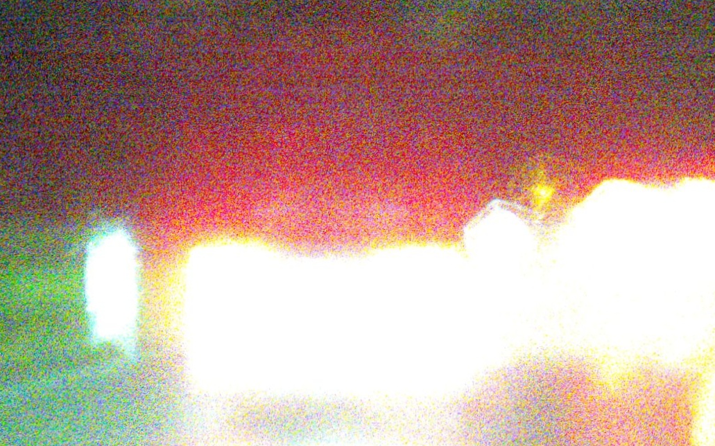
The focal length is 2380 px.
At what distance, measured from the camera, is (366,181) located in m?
14.2

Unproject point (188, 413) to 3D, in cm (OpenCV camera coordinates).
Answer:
(-100, 112, 1403)

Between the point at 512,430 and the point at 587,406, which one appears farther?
the point at 587,406

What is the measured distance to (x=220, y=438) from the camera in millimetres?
14113

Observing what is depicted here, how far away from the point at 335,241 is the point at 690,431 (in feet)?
9.74

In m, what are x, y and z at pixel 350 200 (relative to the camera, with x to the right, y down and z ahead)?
(-0.04, -0.13, 14.31)

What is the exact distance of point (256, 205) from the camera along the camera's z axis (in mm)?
14376

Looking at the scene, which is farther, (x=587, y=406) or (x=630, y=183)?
(x=630, y=183)

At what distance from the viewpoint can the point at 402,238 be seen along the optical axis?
46.8ft

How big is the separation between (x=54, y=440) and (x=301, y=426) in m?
1.46

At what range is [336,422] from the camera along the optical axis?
1406 cm

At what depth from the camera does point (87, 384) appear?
60.3 feet

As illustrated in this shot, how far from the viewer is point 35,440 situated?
46.8 ft

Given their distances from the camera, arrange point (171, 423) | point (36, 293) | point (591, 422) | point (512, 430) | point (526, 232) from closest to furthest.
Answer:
point (171, 423) → point (512, 430) → point (591, 422) → point (36, 293) → point (526, 232)

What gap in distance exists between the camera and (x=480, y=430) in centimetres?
1496

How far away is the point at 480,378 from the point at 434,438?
49cm

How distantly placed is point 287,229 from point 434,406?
1387mm

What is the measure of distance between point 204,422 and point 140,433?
1.91 ft

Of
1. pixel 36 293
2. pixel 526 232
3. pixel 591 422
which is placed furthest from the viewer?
pixel 526 232

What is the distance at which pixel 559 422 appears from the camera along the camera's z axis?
15985mm

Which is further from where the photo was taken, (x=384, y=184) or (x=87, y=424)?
(x=87, y=424)

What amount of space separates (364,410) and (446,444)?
0.56 m

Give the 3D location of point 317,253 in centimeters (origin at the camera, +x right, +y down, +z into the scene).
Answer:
(-24, 18, 1415)
